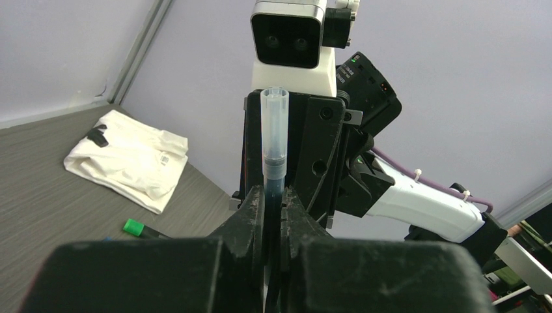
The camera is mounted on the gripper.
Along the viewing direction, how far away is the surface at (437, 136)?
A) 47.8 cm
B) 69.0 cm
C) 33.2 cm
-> B) 69.0 cm
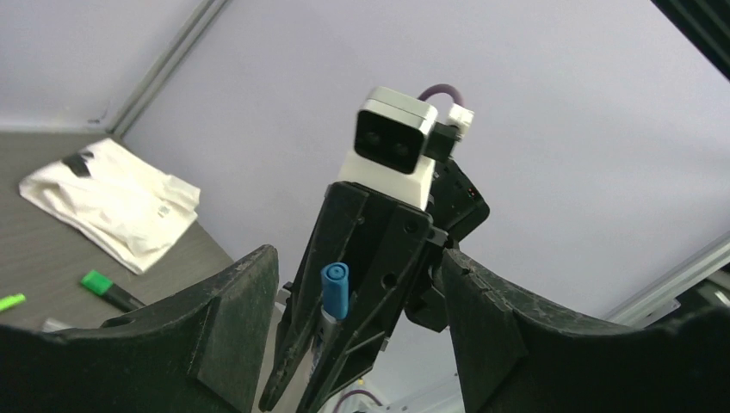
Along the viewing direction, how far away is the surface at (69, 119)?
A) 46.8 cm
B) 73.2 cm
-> B) 73.2 cm
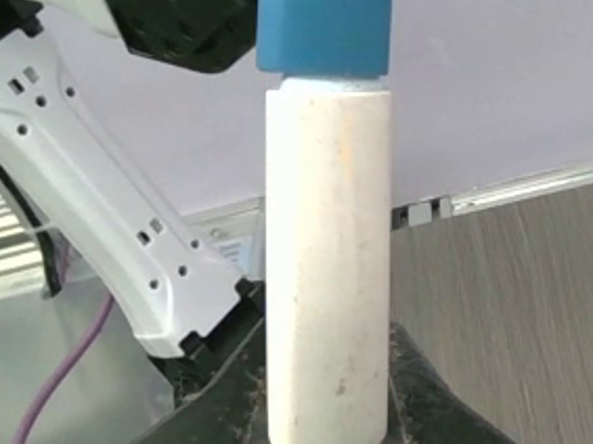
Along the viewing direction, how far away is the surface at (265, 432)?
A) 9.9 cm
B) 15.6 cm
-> A) 9.9 cm
